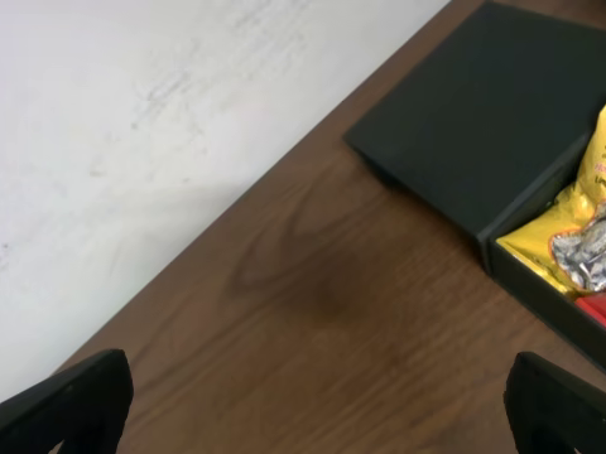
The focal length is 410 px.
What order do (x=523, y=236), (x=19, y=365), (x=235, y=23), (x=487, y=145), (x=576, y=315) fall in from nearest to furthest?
(x=576, y=315) → (x=523, y=236) → (x=487, y=145) → (x=235, y=23) → (x=19, y=365)

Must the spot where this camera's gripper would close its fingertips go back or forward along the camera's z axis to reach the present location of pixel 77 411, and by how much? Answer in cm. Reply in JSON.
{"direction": "back", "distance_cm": 1.8}

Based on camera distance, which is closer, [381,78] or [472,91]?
[472,91]

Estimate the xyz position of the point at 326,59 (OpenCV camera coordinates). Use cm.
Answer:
(2.9, -20.8, 50.8)

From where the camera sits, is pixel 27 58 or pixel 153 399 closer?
pixel 27 58

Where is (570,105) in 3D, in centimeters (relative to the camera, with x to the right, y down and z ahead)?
(20.2, -9.2, 30.1)

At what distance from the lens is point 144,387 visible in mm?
469

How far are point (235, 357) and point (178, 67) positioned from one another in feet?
1.009

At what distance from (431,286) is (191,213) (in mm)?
315

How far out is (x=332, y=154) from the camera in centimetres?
49.2

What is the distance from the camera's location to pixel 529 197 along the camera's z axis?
291 mm

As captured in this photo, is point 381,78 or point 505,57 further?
point 381,78

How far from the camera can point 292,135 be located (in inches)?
21.40

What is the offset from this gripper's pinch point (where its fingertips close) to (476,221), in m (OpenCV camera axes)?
(0.126, -0.038, 0.202)

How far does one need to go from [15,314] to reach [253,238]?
0.291m

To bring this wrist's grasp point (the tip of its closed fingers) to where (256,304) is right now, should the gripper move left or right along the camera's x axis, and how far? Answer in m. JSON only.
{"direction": "left", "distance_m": 0.052}

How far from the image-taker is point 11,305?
0.477 m

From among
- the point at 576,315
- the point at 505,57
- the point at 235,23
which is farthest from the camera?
the point at 235,23

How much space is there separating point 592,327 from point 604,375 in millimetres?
67

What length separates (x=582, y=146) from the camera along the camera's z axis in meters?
0.286

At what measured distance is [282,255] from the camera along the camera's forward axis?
0.463 m

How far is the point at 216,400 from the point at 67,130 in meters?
0.307

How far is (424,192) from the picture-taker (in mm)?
329

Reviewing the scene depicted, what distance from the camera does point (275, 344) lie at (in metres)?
0.419

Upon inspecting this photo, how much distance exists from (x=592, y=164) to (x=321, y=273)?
0.255 metres

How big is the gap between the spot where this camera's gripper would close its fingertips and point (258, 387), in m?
0.340

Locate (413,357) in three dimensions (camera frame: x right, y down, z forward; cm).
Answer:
(9.7, 11.4, 35.6)
